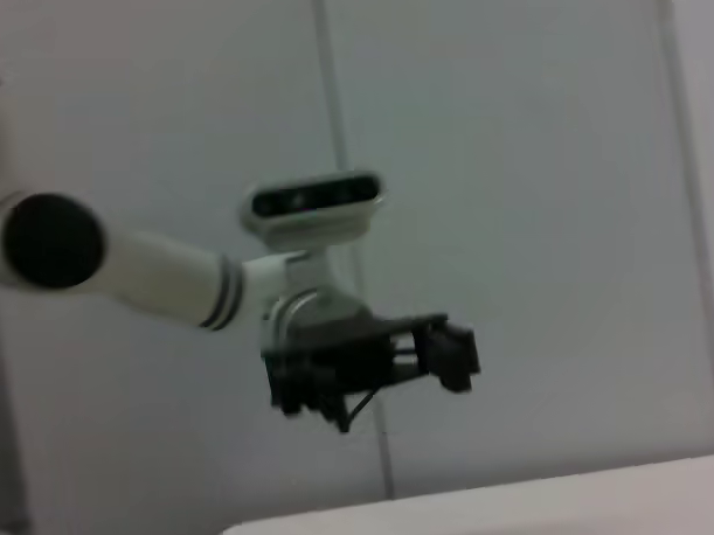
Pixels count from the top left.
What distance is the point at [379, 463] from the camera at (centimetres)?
78.9cm
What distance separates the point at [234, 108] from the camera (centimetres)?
76.3cm
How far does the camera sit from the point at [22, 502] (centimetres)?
75.7cm
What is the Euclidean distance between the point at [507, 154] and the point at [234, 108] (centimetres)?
30.6cm
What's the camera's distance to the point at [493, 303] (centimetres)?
79.3cm
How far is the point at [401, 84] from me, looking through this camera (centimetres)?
78.4cm
